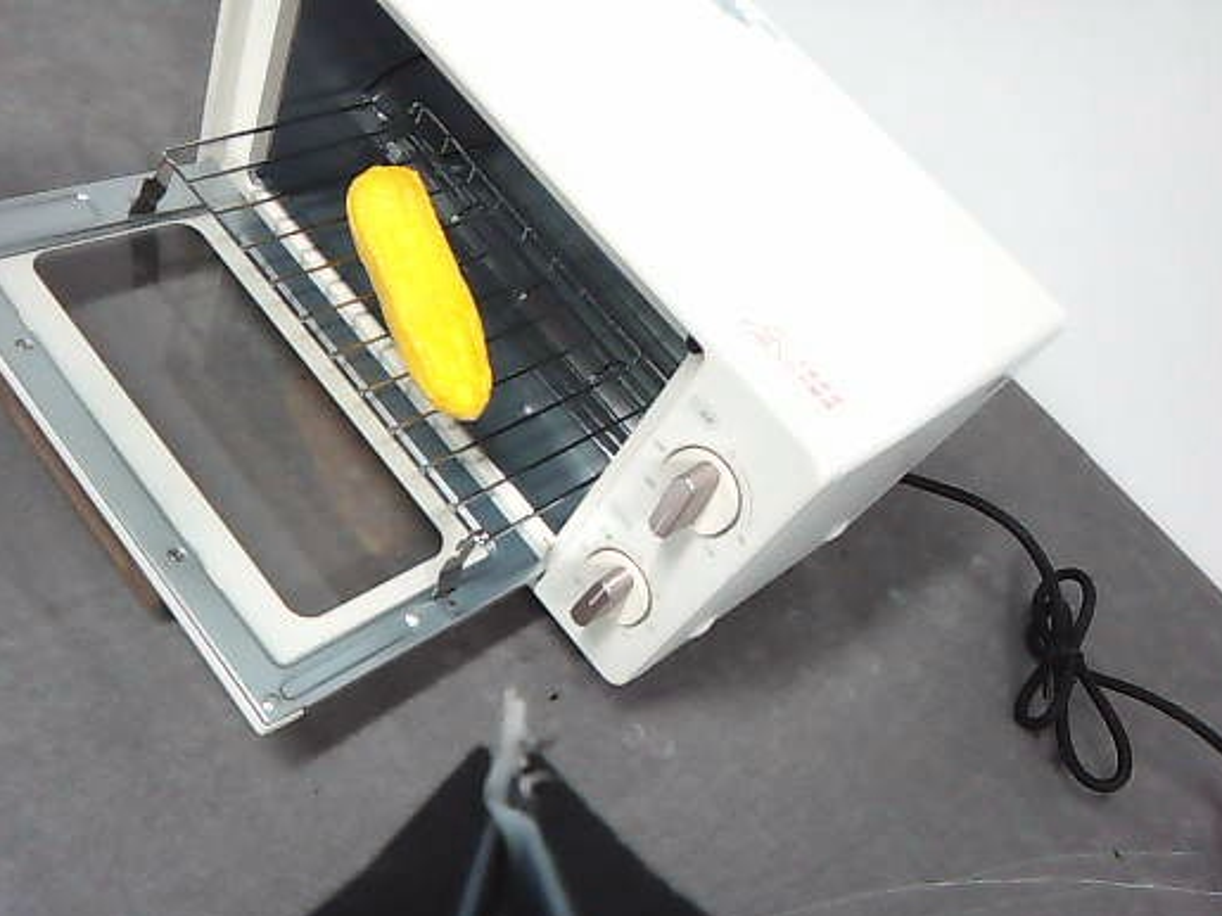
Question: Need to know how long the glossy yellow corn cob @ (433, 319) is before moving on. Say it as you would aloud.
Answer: thirteen centimetres

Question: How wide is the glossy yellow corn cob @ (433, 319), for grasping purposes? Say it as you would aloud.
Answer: four centimetres

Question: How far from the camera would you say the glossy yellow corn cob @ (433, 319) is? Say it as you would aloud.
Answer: forty-seven centimetres

